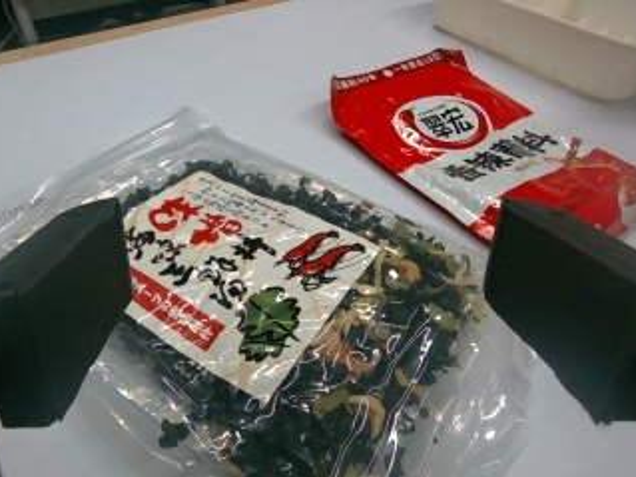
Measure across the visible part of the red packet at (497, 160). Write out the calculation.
Real span: about 21.1 cm
Opposite edges: (356, 74), (618, 235)
Span in the image = sqrt((618 - 356)^2 + (235 - 74)^2) = 308 px
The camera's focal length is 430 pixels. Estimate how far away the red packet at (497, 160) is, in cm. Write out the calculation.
Distance = focal length * real span / span in the image = 430 * 21.1 / 308 = 29.5 cm
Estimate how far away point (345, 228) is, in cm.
22.6
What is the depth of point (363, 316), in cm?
18.2
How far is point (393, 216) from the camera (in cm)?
24.2
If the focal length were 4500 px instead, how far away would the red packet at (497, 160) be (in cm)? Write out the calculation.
Distance = focal length * real span / span in the image = 4500 * 21.1 / 308 = 308.3 cm
